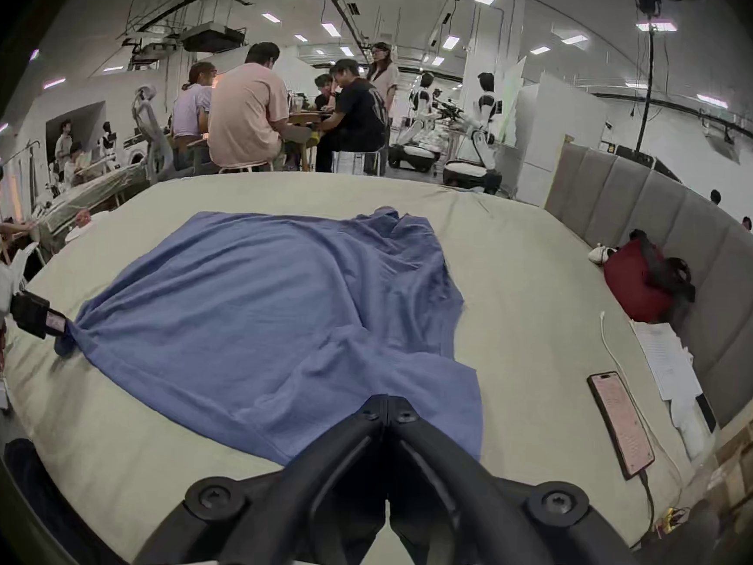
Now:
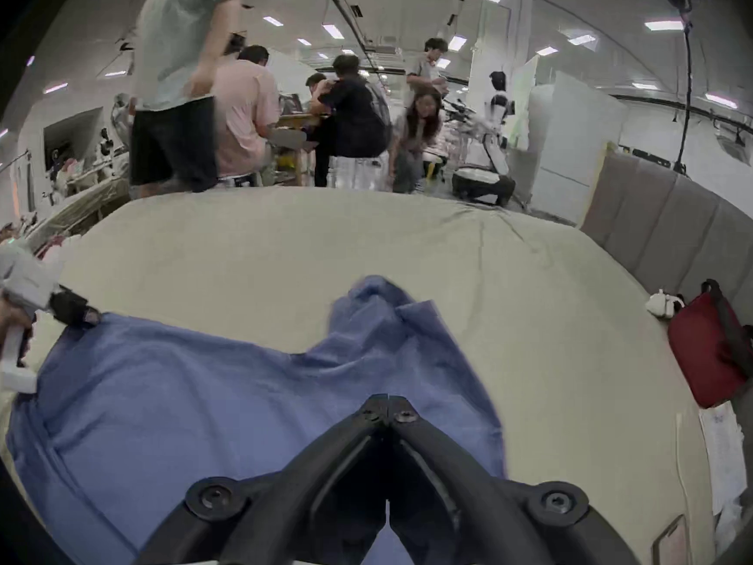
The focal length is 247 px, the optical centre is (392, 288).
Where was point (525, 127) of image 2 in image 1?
[512, 125]
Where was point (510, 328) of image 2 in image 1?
[475, 250]
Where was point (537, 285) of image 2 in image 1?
[496, 234]
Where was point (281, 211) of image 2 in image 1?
[314, 188]
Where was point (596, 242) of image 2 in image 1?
[554, 216]
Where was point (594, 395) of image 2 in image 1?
[531, 286]
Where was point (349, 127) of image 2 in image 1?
[350, 125]
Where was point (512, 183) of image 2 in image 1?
[498, 176]
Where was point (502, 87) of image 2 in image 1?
[491, 87]
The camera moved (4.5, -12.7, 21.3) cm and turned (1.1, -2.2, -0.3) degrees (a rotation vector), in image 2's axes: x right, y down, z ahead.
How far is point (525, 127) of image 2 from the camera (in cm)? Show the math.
Same point in image 1: (512, 125)
Lens distortion: too large to triangulate
Estimated depth ~ 245.1 cm
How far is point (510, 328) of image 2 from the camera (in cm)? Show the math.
Same point in image 1: (475, 250)
Lens distortion: too large to triangulate
Estimated depth ~ 30.6 cm
